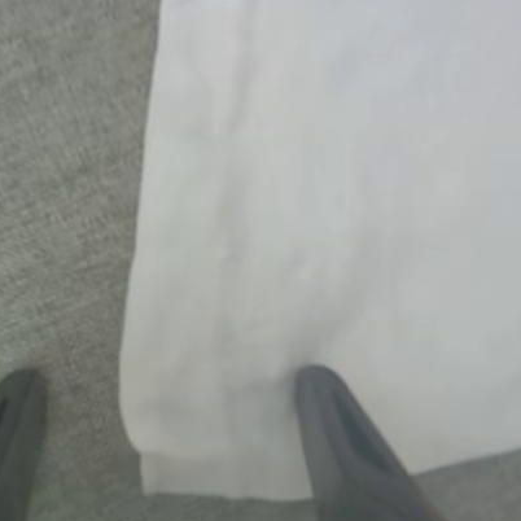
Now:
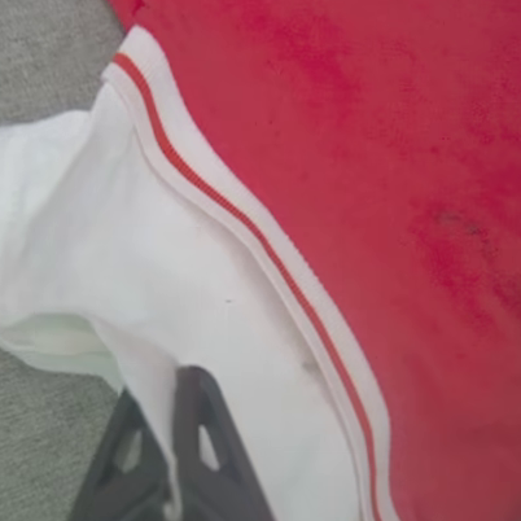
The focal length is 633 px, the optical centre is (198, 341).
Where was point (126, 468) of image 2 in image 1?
moved
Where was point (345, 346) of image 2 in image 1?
moved
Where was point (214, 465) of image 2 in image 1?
moved
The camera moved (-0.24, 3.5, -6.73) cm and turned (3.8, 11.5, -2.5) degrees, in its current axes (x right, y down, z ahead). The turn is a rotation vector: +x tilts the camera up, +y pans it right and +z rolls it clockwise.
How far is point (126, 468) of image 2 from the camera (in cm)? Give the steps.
In image 1: it moved, so can't triangulate
Estimated depth ≈ 8.4 cm
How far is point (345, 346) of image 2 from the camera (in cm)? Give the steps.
In image 1: it moved, so can't triangulate
Estimated depth ≈ 16.9 cm
